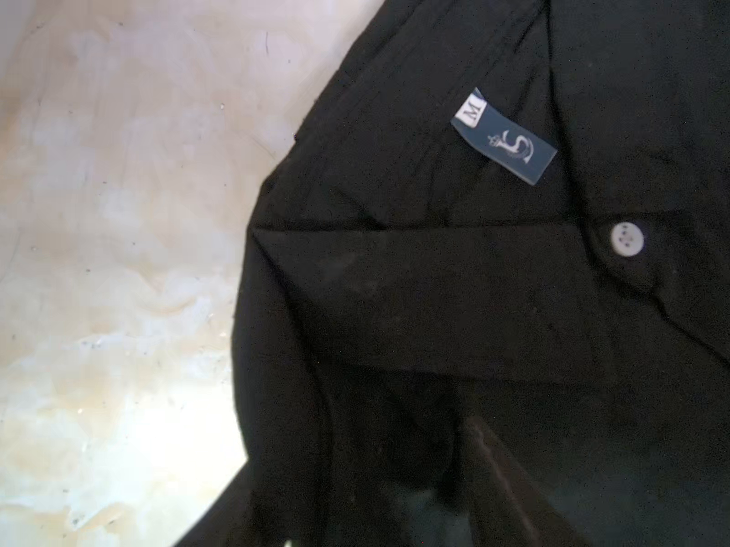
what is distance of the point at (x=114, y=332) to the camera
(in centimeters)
about 13.9 cm
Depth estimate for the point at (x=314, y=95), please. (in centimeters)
about 14.1 cm
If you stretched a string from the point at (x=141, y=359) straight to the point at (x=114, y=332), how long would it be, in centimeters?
about 1.6 cm
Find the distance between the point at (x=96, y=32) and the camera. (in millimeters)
about 137 mm
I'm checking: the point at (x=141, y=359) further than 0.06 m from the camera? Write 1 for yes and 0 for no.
1
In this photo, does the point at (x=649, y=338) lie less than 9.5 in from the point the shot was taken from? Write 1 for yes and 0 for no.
1
